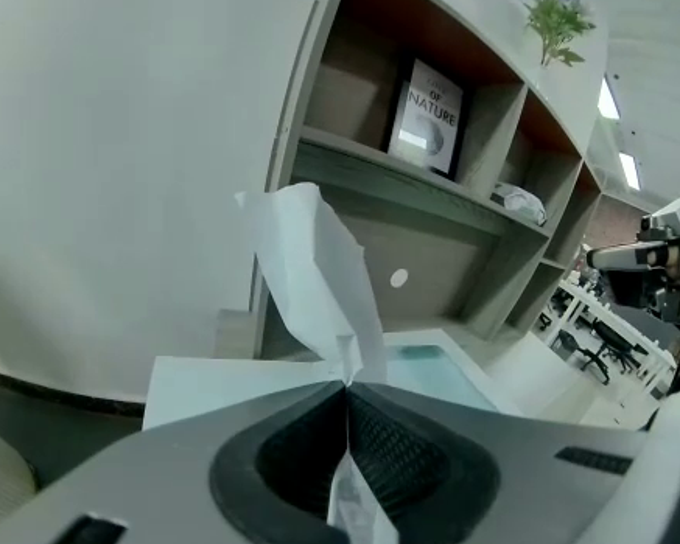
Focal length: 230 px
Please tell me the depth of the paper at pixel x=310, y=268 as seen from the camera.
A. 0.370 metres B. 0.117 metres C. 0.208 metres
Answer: B. 0.117 metres
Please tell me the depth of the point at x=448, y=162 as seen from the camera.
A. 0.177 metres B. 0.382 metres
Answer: B. 0.382 metres
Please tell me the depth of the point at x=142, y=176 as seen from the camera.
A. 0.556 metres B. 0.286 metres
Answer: B. 0.286 metres
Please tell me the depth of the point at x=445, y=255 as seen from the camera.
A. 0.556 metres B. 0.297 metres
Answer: A. 0.556 metres
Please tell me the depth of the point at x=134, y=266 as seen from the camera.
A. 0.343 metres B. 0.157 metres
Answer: A. 0.343 metres
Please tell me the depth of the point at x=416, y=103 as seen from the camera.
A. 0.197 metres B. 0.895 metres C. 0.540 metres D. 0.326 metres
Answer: D. 0.326 metres
